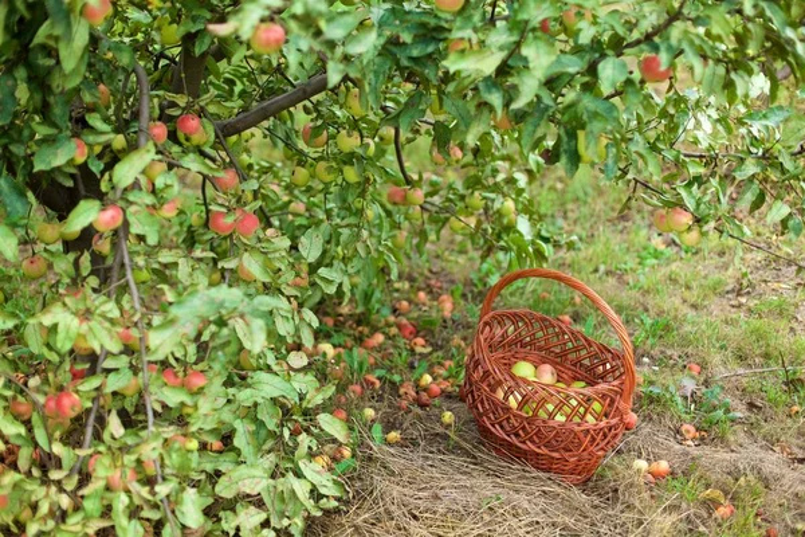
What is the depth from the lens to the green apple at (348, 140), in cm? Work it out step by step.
Edges: (336, 141), (361, 141)
True span across the line of sight ≈ 7.2 cm
Apparent span = 361 - 336 = 25 px
Focal length ≈ 880 px
Depth = focal length × true span / apparent span = 880 × 7.2 / 25 = 253.4 cm
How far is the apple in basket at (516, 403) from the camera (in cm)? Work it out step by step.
Edges: (498, 387), (531, 414)
True span across the line of sight ≈ 12.2 cm
Apparent span = √((531 - 498)² + (414 - 387)²) = 43 px
Depth = focal length × true span / apparent span = 880 × 12.2 / 43 = 249.7 cm
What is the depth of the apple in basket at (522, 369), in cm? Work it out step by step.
Edges: (511, 367), (537, 373)
True span across the line of sight ≈ 7.9 cm
Apparent span = √((537 - 511)² + (373 - 367)²) = 27 px
Depth = focal length × true span / apparent span = 880 × 7.9 / 27 = 257.5 cm
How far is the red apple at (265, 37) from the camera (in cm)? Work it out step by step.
Edges: (250, 38), (286, 38)
True span across the line of sight ≈ 6.4 cm
Apparent span = 286 - 250 = 36 px
Depth = focal length × true span / apparent span = 880 × 6.4 / 36 = 156.4 cm
